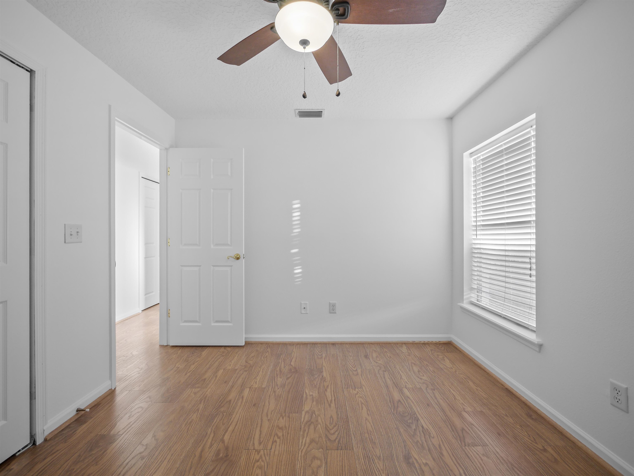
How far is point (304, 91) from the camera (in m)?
1.14
